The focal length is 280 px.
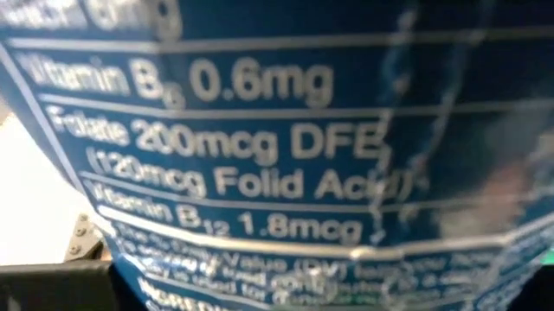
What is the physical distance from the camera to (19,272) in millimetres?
35

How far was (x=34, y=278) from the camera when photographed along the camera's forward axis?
0.116ft

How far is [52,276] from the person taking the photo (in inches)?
1.38
